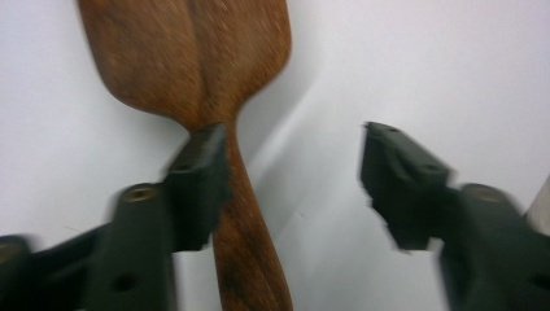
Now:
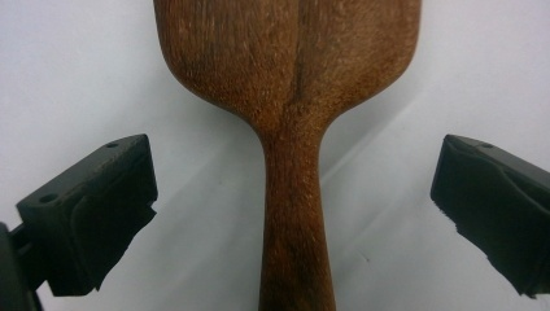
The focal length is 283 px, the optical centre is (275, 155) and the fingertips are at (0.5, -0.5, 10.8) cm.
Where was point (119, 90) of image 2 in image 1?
[74, 118]
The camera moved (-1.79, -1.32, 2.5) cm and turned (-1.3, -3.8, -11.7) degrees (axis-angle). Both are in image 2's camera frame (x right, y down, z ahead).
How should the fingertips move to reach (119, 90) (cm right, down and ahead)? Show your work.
Match in image 1: (74, 118)
Lens distortion: small
Corrected for the turn = (74, 118) rotated by (1.3, 3.8, 11.7) degrees = (112, 76)
Disparity in y = 76 - 90 = -14 px
Pixels from centre = 76 - 155 = -79 px
Depth = (focal length * move down - pixels from centre * move ahead) / disparity = (283 * (-1.32) - (-79) * 2.5) / (-14) = (-373.56 - (-197.5)) / (-14) = -176.06 / (-14) = 12.6 cm
Right of the camera = (x - centre x) * depth / focal length = (119 - 275) * 12.6 / 283 = -6.9 cm
Down from the camera = (y - centre y) * depth / focal length = (90 - 155) * 12.6 / 283 = -2.9 cm
Offset = (right, down, depth) - fingertips = (-6.9, -2.9, 12.6) - (0.5, -0.5, 10.8) = (-7.4, -2.4, 1.8) cm
Between the fingers? no
